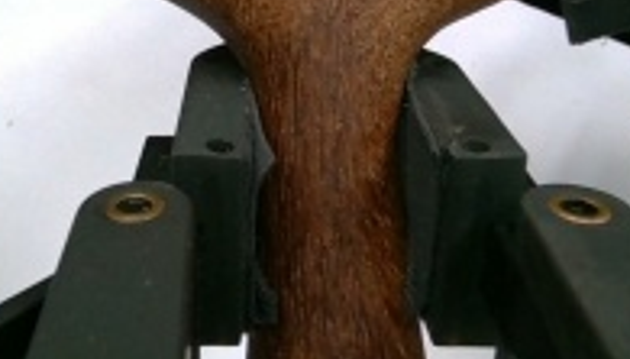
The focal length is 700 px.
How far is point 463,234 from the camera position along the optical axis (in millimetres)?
79

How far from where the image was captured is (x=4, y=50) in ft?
1.185

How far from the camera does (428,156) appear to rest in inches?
3.17

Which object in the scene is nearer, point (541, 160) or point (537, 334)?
point (537, 334)

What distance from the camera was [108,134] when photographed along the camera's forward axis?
33.4cm

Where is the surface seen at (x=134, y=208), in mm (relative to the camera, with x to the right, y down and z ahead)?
(-18, 3, 71)

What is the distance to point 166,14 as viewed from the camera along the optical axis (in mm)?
405

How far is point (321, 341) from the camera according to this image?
0.264ft

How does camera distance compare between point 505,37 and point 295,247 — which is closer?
point 295,247

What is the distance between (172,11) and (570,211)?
0.367m

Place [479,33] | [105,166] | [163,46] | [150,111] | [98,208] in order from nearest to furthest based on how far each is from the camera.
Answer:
[98,208], [105,166], [150,111], [163,46], [479,33]

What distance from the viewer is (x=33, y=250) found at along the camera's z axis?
0.286m

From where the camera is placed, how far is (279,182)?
0.085 metres

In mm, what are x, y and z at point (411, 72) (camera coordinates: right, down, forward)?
(13, -14, 93)

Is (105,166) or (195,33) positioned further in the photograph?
(195,33)

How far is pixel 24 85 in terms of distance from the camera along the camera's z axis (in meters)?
0.346

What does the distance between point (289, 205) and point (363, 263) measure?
0.036 ft

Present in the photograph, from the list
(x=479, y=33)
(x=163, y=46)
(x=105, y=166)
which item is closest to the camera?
(x=105, y=166)

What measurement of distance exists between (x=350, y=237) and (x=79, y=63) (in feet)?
1.040

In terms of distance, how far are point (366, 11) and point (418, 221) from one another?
26 millimetres

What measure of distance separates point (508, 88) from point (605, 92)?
0.198 ft

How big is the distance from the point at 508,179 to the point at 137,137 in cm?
28.3

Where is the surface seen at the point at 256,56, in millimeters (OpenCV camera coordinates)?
(-8, -16, 89)
